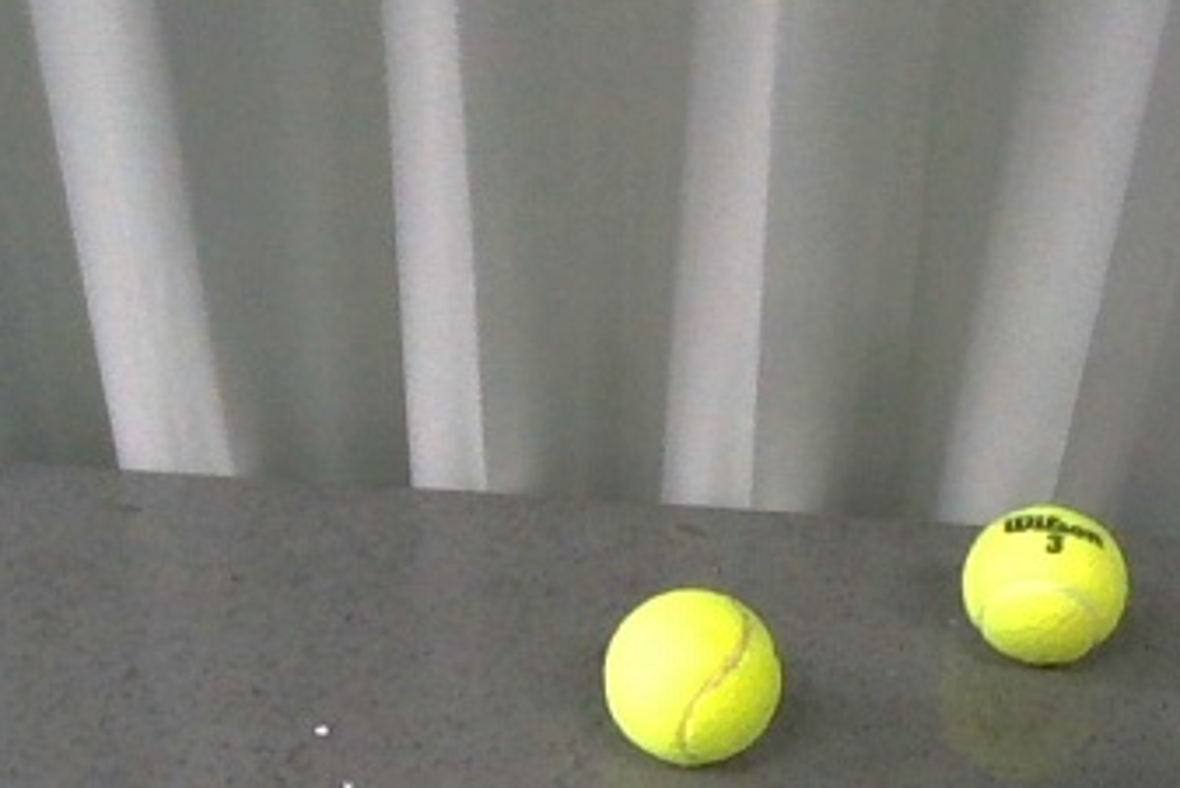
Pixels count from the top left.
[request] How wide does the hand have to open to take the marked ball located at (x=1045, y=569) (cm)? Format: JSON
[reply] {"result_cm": 6.7}
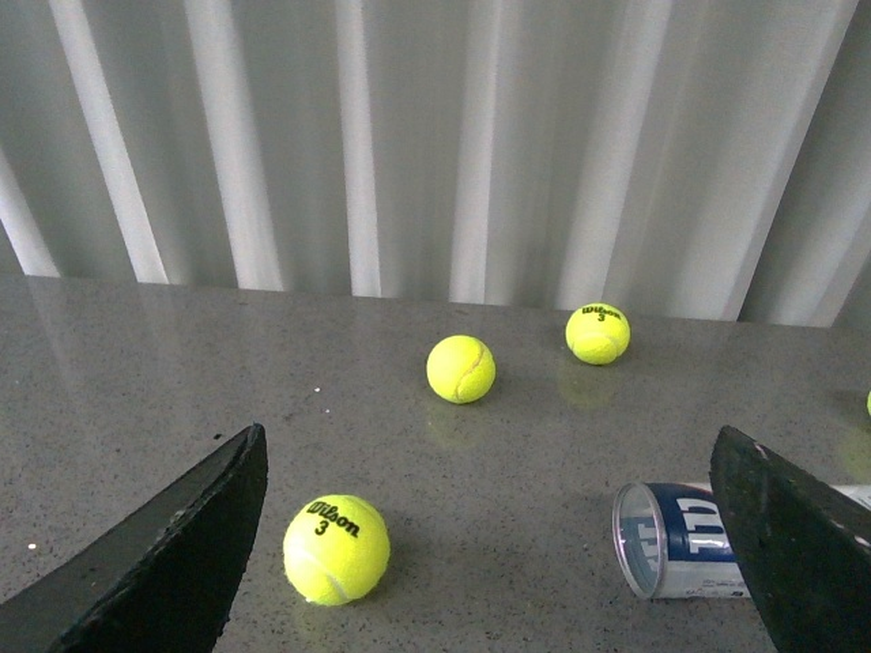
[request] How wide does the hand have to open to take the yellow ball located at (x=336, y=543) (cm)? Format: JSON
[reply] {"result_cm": 6.6}
